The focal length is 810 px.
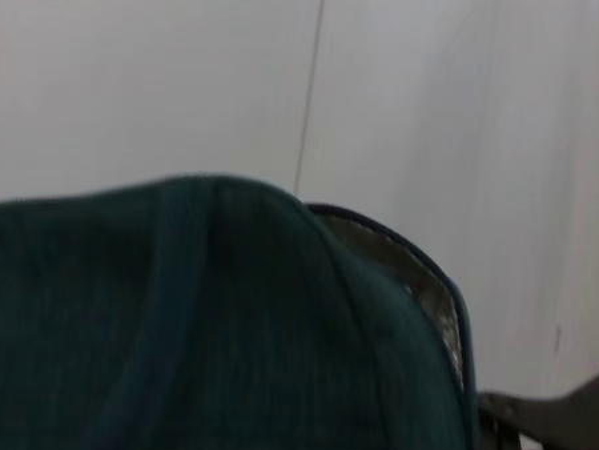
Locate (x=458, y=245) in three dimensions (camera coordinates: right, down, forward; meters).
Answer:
(0.197, 0.026, 1.027)

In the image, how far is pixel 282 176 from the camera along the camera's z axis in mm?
741

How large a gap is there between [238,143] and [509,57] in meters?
0.547

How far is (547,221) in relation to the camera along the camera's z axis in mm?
1254

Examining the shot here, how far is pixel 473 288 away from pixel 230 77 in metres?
0.527

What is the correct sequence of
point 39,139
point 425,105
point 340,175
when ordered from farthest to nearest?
point 425,105
point 340,175
point 39,139

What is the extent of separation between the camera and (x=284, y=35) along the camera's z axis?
727 mm

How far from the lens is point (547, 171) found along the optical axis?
1.238 m

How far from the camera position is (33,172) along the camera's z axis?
531mm

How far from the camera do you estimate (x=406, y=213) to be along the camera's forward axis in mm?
923

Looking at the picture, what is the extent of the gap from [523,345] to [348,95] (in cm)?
57.7

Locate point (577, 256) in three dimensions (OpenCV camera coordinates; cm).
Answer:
(44.8, 5.1, 136.2)

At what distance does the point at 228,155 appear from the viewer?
682 millimetres

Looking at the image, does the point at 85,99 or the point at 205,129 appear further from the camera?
the point at 205,129

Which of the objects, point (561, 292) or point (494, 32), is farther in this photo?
point (561, 292)

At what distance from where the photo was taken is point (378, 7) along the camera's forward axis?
0.844 metres

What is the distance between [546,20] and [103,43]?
0.805 meters

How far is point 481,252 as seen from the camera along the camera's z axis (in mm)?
1081

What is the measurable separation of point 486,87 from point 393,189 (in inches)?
9.78

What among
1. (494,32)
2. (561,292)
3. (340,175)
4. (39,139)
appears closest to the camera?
(39,139)

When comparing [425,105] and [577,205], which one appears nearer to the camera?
[425,105]

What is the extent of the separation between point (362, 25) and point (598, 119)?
2.343ft

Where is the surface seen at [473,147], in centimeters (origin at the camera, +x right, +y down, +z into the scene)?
(21.7, -9.8, 103.8)
